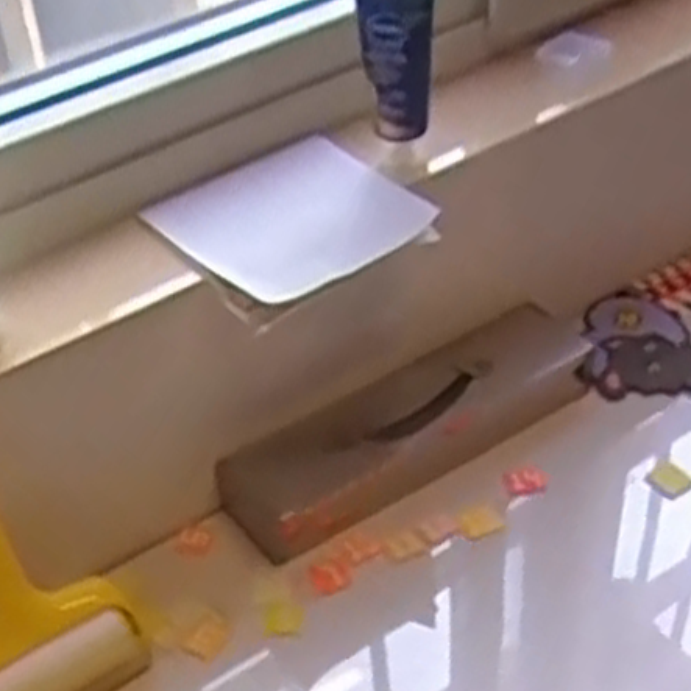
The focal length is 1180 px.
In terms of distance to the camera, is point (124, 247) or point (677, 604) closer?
point (124, 247)

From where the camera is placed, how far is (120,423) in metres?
0.791

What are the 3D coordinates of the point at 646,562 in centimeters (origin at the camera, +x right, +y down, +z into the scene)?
(51.6, 37.3, 202.3)

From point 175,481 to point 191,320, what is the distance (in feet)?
0.449

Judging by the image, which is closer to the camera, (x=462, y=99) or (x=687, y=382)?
(x=687, y=382)

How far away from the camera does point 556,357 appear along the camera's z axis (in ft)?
3.021

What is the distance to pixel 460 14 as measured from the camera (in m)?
0.939

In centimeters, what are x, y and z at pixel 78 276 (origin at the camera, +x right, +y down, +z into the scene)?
(-18.6, -4.8, 81.9)

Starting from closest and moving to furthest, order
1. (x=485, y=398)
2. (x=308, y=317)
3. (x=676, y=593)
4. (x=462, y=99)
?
(x=308, y=317)
(x=485, y=398)
(x=462, y=99)
(x=676, y=593)

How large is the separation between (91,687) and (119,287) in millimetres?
273

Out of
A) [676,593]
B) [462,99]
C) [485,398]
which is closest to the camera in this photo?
[485,398]

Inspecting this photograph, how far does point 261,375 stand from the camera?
781 mm

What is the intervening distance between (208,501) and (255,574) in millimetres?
62

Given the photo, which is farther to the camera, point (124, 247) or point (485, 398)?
point (485, 398)

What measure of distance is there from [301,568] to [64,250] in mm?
274

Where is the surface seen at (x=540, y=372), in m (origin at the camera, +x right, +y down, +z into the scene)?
(0.151, 0.021, 0.922)

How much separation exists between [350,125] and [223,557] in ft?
1.029

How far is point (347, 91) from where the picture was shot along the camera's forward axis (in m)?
0.799

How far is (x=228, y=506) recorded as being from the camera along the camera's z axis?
83.7 cm

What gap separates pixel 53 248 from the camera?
816mm

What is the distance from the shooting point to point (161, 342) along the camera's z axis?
75.7 cm

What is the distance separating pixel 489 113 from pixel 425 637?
0.912 metres

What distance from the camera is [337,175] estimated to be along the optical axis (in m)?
0.824
